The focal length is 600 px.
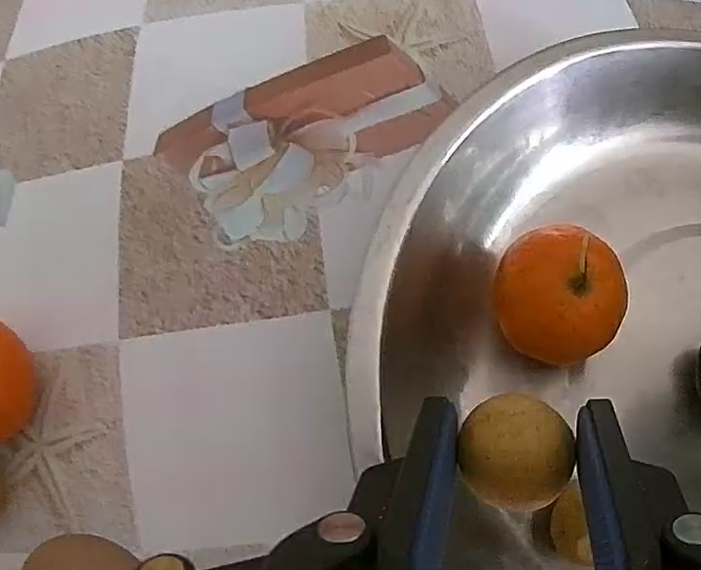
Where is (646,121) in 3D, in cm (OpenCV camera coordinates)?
(9.7, -5.5, 17.6)

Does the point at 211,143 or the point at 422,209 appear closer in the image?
the point at 422,209

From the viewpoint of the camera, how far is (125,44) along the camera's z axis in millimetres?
209

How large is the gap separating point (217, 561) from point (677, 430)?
0.443ft

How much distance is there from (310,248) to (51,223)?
9.2cm

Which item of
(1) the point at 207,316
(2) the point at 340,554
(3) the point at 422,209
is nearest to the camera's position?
(2) the point at 340,554

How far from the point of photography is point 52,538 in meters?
0.151

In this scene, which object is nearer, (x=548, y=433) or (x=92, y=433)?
(x=548, y=433)

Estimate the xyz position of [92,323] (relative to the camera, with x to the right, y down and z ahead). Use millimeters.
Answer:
(-81, 12, 173)

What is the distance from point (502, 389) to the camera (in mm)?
158

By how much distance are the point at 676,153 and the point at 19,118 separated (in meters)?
0.243

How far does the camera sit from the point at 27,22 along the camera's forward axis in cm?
21.9

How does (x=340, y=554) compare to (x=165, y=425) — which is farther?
(x=165, y=425)

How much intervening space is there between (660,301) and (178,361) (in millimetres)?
145

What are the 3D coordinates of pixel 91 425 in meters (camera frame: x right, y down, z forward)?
(-0.079, 0.041, 0.163)

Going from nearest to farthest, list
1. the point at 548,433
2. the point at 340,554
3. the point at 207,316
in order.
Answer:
the point at 340,554 < the point at 548,433 < the point at 207,316

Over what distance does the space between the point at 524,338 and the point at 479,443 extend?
45mm

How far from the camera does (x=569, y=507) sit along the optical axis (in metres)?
0.132

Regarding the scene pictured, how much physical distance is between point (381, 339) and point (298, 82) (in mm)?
107

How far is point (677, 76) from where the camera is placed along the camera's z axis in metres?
0.167

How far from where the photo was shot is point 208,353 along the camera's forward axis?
168mm

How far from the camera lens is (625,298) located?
14.2cm

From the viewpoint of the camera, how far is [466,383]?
0.513ft
